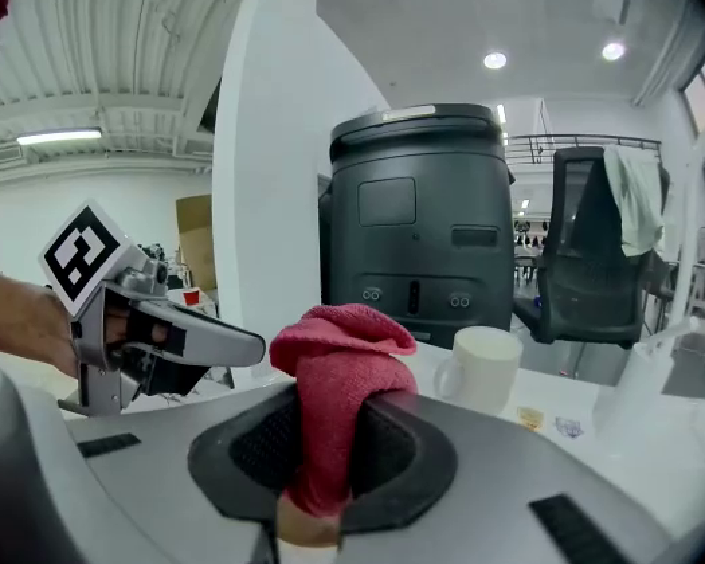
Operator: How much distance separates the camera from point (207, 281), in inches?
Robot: 51.4in.
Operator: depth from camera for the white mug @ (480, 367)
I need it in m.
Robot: 0.198m.
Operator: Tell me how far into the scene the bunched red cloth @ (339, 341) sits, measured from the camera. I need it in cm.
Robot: 8.9cm.
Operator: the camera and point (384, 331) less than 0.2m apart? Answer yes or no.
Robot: Yes.
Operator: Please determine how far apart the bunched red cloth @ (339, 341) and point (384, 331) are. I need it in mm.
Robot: 26mm.
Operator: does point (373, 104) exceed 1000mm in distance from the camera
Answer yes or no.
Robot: Yes.
